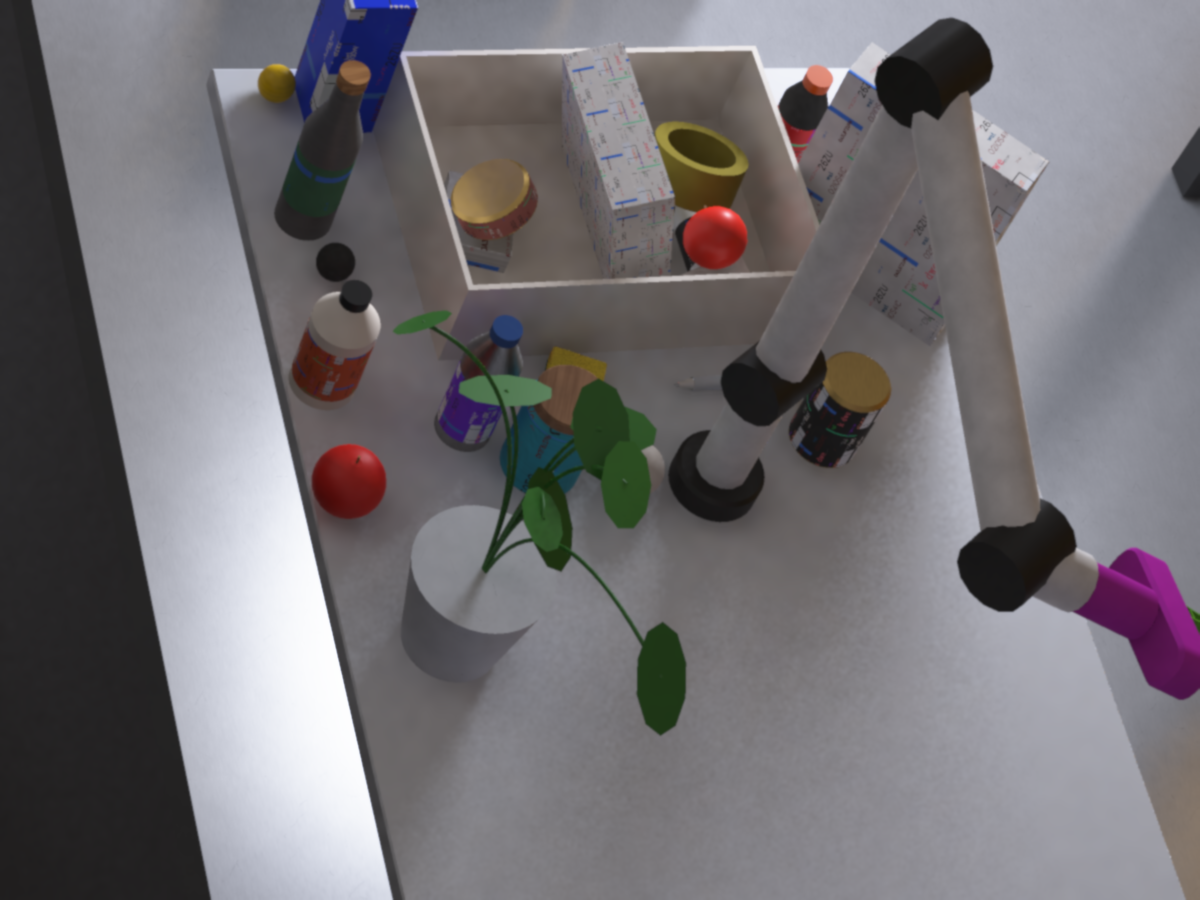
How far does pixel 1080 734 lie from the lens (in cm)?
343.6

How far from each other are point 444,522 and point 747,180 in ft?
2.225

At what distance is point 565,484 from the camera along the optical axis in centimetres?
338.9

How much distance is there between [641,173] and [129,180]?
4.461 feet

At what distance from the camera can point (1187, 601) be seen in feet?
15.604

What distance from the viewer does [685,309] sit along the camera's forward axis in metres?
3.504

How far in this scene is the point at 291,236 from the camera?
11.478 feet

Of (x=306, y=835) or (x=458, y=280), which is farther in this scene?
(x=306, y=835)

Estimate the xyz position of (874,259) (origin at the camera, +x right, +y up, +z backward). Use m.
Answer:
(0.288, 0.200, -3.625)

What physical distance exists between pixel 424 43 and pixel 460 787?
1.950m

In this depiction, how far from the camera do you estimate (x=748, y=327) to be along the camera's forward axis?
356.6 cm

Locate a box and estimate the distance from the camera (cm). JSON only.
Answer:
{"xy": [355, 40], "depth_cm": 346.8}

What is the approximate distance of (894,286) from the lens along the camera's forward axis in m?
3.635

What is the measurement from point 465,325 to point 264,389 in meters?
1.124

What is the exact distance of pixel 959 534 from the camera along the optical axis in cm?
353.4

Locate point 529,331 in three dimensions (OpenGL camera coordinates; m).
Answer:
(-0.071, 0.119, -3.463)

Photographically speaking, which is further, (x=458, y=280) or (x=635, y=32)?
(x=635, y=32)
